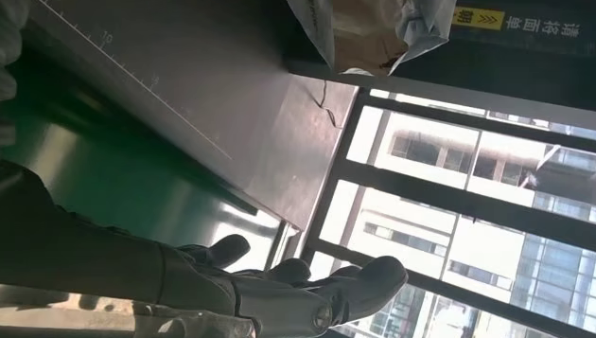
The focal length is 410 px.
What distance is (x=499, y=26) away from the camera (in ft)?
1.09

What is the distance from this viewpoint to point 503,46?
0.33 metres

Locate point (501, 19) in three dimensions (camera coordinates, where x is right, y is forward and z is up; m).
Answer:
(0.167, 0.331, 0.122)

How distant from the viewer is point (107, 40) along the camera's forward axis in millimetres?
204

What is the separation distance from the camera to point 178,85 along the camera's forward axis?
0.868 ft

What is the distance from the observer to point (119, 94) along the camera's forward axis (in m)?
0.22

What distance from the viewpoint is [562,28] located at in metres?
0.32

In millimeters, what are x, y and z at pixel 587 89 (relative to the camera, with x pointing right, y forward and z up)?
(220, 309, 60)

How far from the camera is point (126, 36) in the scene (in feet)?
0.70

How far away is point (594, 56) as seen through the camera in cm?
30.9

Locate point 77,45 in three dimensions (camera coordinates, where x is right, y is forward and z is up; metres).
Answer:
(-0.104, 0.190, 0.058)

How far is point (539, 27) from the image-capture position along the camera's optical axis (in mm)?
322

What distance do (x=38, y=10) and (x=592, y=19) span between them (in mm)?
369
